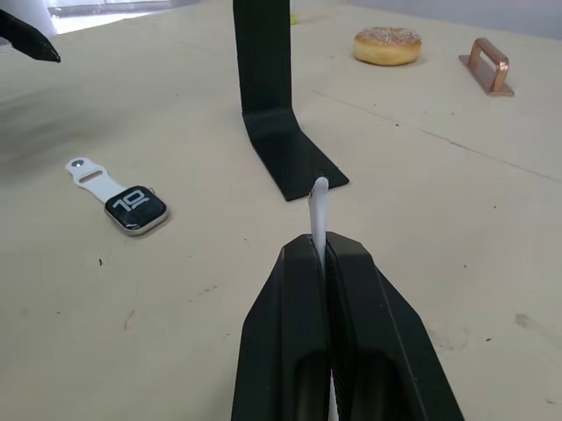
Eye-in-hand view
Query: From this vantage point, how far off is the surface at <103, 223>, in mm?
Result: 252
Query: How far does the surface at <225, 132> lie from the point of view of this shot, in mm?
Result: 351
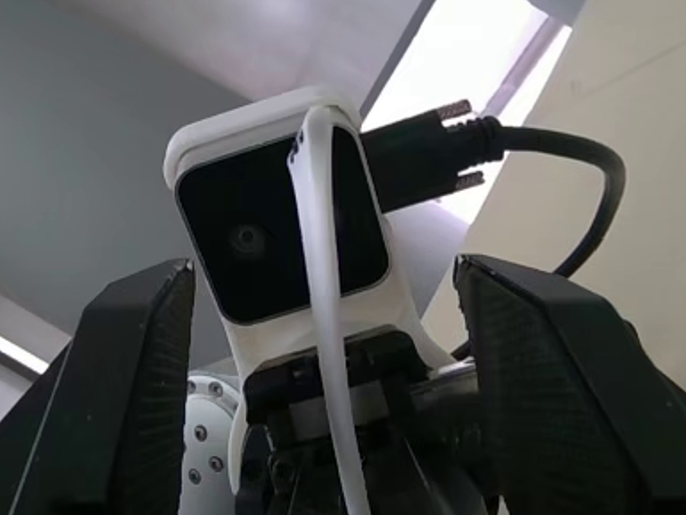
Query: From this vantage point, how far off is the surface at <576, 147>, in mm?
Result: 193
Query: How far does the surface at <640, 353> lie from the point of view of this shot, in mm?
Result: 73
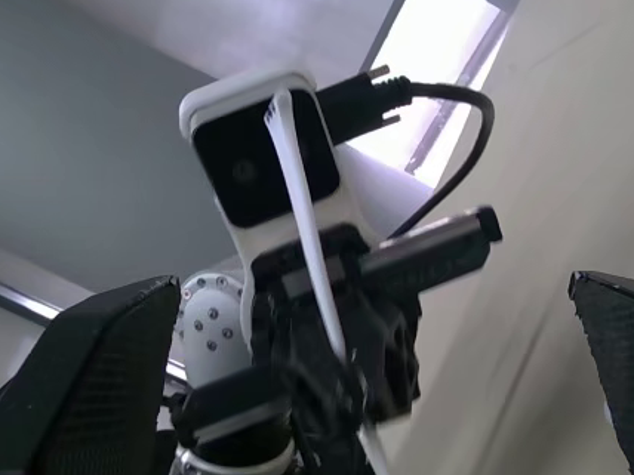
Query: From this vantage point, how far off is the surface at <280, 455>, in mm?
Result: 279
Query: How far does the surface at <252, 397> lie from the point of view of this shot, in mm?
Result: 193
